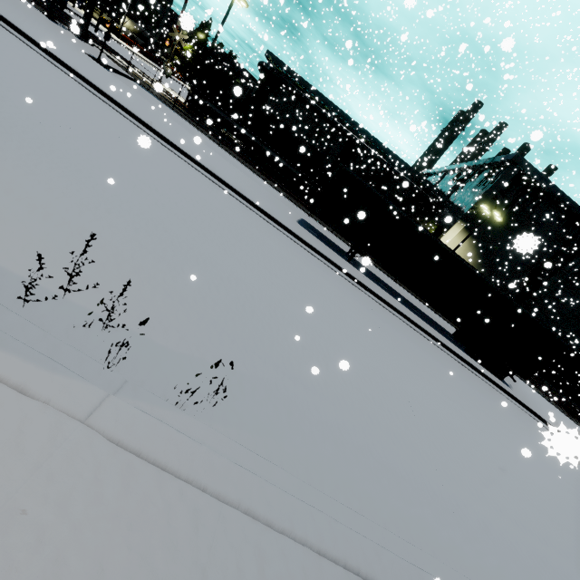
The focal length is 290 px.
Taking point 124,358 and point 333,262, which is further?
point 333,262

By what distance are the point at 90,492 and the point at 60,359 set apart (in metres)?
1.37

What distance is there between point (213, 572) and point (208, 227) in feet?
24.0

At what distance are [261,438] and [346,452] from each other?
1555 mm

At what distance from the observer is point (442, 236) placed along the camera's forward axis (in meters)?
33.0

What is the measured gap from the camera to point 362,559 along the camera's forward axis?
2.87m

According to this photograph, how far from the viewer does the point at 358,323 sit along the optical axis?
965 centimetres

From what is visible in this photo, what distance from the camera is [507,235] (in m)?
32.3

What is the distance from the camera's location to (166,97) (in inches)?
909

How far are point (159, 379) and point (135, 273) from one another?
6.63ft

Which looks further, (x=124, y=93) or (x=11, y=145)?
(x=124, y=93)

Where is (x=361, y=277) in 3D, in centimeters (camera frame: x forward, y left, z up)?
(1470, -360, 62)

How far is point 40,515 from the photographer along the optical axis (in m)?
1.82

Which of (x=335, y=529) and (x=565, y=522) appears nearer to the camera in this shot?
(x=335, y=529)

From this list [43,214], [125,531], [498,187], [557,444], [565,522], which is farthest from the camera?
[498,187]

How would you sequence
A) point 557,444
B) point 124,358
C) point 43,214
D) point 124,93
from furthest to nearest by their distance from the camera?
point 124,93 > point 43,214 > point 124,358 > point 557,444

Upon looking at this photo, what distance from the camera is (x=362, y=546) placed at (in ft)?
9.81

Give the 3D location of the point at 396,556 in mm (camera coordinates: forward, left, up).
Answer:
(3139, -1152, -2889)

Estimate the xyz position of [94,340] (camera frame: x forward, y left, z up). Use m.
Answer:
(3.28, 2.21, -0.57)

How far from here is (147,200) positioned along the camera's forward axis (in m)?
6.99

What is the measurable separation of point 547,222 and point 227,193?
36214mm

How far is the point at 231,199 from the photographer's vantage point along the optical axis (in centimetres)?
1200

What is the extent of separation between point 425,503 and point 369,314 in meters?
7.15
